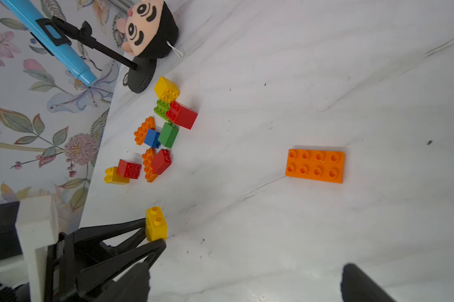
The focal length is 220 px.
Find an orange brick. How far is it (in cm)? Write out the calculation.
Location: (308, 165)
Endpoints: (287, 161), (343, 167)
Span in pixels = √((343 − 287)² + (167 − 161)²) = 56 px
Actual span ≈ 6.3 cm
Depth = focal length × actual span / span in pixels = 220 × 6.3 / 56 = 24.8 cm
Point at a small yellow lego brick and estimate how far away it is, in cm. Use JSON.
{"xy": [155, 220], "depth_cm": 23.5}
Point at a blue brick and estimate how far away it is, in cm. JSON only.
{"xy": [151, 140], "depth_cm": 44.8}
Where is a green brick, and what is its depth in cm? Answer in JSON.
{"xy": [170, 131], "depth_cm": 41.6}
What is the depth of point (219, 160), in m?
0.35
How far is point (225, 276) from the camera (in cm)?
29.9
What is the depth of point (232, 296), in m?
0.29
